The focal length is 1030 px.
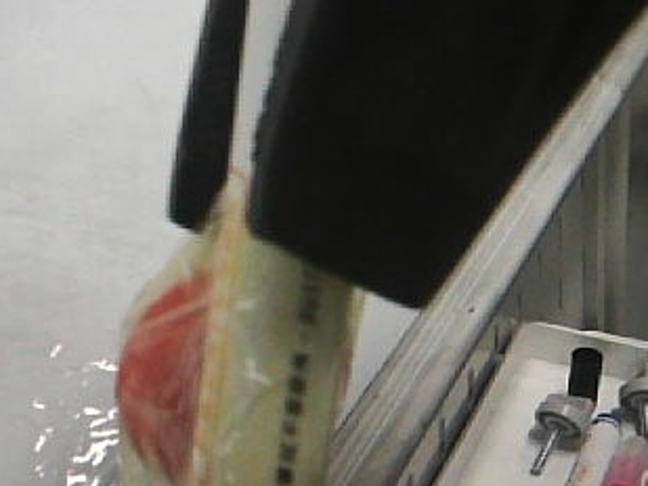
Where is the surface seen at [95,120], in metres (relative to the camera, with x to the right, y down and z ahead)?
(-0.064, -0.034, 0.287)

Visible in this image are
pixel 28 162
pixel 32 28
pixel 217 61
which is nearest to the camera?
pixel 217 61

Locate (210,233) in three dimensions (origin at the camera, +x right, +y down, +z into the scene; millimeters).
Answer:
(-12, -1, 112)

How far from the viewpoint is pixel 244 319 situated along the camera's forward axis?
104 millimetres

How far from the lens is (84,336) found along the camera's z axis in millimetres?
249

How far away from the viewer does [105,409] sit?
9.54 inches

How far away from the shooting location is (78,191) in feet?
0.887

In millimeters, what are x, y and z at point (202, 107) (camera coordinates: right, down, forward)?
(-14, -15, 118)

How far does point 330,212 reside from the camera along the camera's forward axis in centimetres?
10.0

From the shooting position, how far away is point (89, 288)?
25.7 centimetres

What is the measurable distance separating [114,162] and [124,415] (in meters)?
0.172

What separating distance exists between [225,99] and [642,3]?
4.4 centimetres

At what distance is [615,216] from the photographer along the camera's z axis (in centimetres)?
71.9

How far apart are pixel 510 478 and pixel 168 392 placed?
424 mm

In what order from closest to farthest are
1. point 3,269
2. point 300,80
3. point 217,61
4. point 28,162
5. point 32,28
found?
point 300,80, point 217,61, point 3,269, point 28,162, point 32,28

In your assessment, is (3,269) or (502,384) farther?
(502,384)

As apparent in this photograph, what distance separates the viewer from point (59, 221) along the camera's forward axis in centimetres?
26.1

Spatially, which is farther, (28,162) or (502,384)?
(502,384)

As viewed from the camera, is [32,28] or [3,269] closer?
[3,269]

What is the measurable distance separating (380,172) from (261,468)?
3.2 cm

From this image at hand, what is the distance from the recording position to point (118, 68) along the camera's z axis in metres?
0.303

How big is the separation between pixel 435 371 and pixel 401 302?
214 mm

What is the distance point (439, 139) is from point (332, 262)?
0.016 meters
